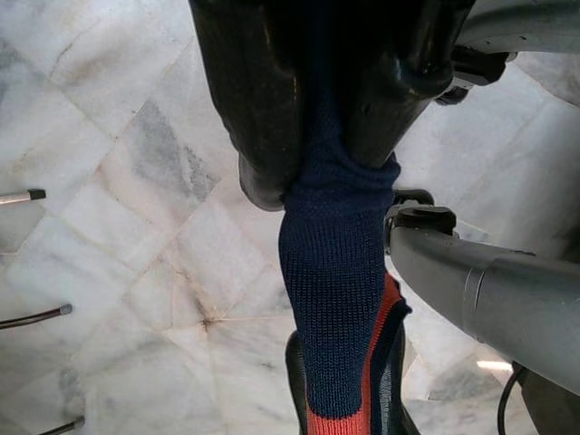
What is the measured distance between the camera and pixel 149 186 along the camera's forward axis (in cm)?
85.4

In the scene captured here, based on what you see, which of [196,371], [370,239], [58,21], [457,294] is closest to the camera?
[370,239]

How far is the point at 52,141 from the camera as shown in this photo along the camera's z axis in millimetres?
847

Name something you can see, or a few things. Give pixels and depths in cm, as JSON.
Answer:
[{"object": "navy cloth", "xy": [334, 272], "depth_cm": 7.9}]

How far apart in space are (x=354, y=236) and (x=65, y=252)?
1047 millimetres

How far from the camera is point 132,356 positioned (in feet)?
3.313

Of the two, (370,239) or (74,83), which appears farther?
(74,83)

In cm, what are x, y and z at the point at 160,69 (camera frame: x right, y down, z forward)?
(-28.3, -33.9, 77.7)

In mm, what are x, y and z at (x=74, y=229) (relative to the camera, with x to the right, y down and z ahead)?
(-551, 12, 909)

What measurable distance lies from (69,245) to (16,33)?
49.6 centimetres

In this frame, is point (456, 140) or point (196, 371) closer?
point (456, 140)

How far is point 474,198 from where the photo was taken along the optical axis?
0.820 metres

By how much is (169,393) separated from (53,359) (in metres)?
0.352

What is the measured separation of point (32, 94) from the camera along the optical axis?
2.690 feet

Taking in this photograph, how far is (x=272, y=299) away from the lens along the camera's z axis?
92.2cm

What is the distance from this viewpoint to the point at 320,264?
0.079m

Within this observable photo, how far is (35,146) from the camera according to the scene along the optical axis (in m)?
0.855

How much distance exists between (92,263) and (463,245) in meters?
0.903
